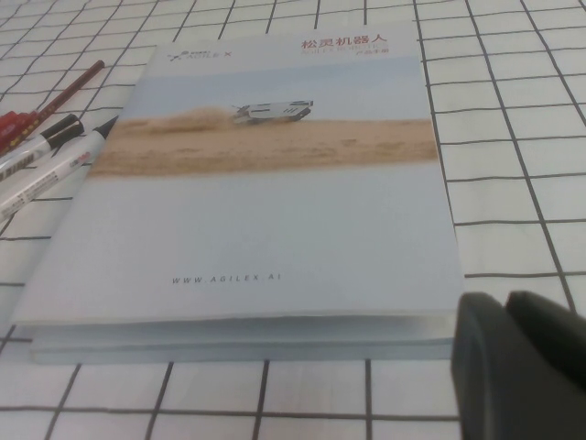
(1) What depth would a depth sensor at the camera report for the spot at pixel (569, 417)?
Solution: About 2.8 inches.
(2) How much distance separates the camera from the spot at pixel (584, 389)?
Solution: About 3.2 inches.
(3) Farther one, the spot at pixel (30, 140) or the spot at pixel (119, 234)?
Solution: The spot at pixel (30, 140).
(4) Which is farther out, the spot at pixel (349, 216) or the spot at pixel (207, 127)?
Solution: The spot at pixel (207, 127).
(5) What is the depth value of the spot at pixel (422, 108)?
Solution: About 14.0 inches.
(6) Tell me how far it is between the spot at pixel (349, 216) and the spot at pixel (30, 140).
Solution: About 11.2 inches.
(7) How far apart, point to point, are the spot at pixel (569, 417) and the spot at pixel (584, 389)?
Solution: About 0.5 inches.
